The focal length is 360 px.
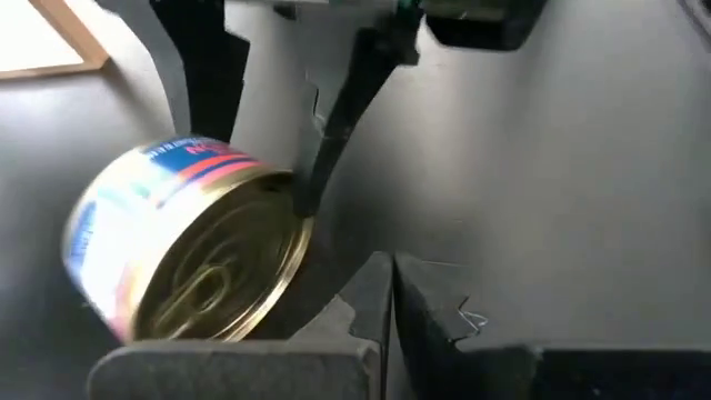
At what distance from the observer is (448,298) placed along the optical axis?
0.074 metres

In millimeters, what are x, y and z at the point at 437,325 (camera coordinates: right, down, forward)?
(14, 22, 64)

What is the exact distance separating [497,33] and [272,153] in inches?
6.12

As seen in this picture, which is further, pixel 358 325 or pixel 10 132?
pixel 10 132

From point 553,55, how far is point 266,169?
8.41 inches

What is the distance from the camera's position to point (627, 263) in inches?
6.26

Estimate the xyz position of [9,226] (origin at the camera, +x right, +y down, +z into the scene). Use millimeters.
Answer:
(-224, 14, 228)

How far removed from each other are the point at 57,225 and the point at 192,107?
15.5 cm

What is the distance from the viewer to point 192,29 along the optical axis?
13.8 centimetres

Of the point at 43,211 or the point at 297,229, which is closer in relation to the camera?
the point at 297,229

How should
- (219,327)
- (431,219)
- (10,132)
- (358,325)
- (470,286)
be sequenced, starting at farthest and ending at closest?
(10,132) > (431,219) > (470,286) > (219,327) > (358,325)

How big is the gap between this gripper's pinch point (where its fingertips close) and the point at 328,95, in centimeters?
5.9

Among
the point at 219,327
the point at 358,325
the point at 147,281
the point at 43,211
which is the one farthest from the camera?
the point at 43,211

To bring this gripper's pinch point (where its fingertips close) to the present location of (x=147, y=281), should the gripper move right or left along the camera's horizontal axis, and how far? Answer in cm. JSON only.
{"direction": "left", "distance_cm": 7.3}

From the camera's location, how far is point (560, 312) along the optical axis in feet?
0.501

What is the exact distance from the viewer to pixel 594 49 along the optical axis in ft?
0.767

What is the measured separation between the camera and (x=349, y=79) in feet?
0.369

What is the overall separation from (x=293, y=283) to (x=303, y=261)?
1.2 cm

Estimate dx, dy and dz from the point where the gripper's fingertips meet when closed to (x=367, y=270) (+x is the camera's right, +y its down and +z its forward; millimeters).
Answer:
(-8, -2, -19)

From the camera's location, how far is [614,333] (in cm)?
14.5

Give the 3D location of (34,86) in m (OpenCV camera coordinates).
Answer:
(-0.283, -0.103, 0.311)

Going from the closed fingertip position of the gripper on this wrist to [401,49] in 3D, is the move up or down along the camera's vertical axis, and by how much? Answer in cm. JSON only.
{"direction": "up", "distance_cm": 6.9}

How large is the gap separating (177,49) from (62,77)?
10.57 inches

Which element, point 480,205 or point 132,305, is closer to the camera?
point 132,305

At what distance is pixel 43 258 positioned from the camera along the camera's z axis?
0.210m

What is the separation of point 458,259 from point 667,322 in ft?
0.280

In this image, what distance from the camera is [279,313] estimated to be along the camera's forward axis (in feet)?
0.561
